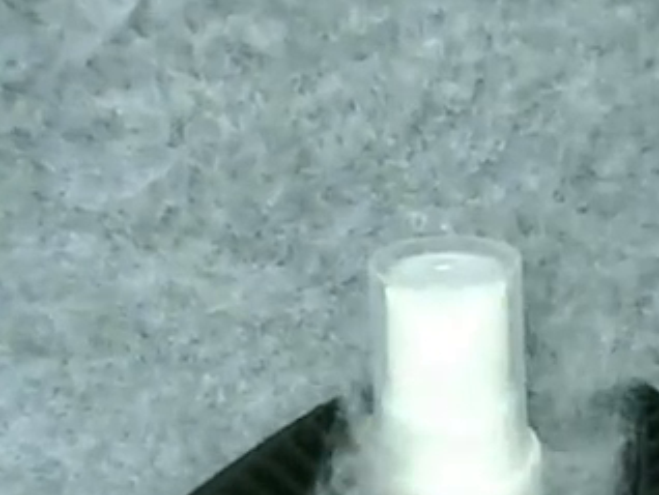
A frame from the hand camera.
<question>If I'm looking through this camera, how far away is pixel column 177, row 311?</question>
<answer>4.7 in.</answer>
<question>How far away from the viewer does the grey tabletop near column 65, row 100 sit?</question>
<answer>The depth is 4.4 in.</answer>
<question>Give me the depth of pixel column 347, row 5.</question>
<answer>Approximately 4.1 in.</answer>
<question>Say how far pixel column 177, row 311 is from the grey tabletop near column 65, row 100.</question>
<answer>1.1 in or so.</answer>
<question>More than 2 in between the camera and pixel column 535, row 119? Write 1 for yes and 0 for no.</question>
<answer>1</answer>
<question>what's the real distance pixel column 548, row 247 to pixel column 436, row 274</question>
<answer>That's roughly 0.6 in.</answer>
